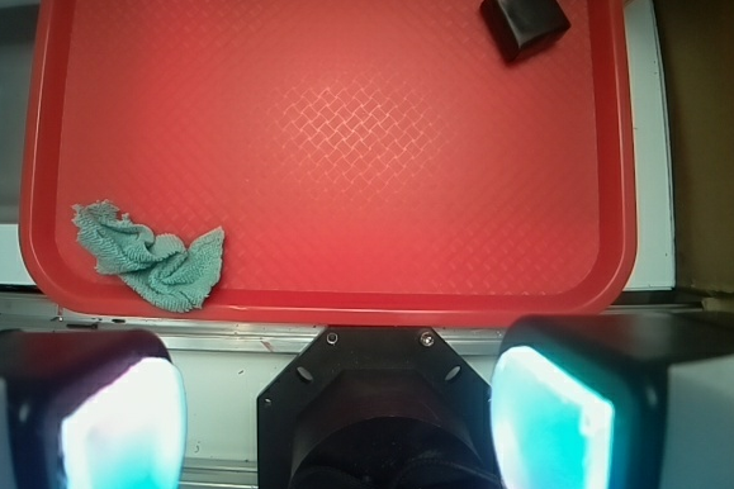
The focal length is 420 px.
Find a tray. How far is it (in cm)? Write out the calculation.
Pixel: (292, 82)
Edges: (29, 111), (629, 111)
Size in the image = 629 - 29 = 600 px
True size ~ 42.0 cm
Distance = focal length * true size / size in the image = 420 * 42.0 / 600 = 29.4 cm
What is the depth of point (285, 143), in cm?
29.1
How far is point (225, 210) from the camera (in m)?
0.287
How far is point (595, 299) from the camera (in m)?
0.273
